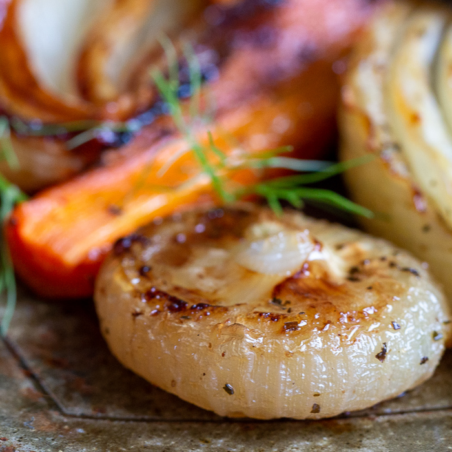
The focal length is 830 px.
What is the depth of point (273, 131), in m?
0.142
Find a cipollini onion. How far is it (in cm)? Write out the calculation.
Position in the image: (270, 314)
Endpoints: (95, 296), (446, 334)
Size in pixels = sqrt((446 - 95)^2 + (334 - 296)^2) = 353 px
True size: about 4.4 cm
Depth = focal length * true size / size in pixels = 830 * 4.4 / 353 = 10.3 cm
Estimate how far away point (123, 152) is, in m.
0.133
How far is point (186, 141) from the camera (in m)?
0.135
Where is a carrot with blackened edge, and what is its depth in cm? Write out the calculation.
Position in the image: (148, 194)
Endpoints: (13, 261), (336, 86)
Size in pixels = sqrt((336 - 13)^2 + (261 - 86)^2) = 367 px
True size: about 5.8 cm
Depth = focal length * true size / size in pixels = 830 * 5.8 / 367 = 13.1 cm
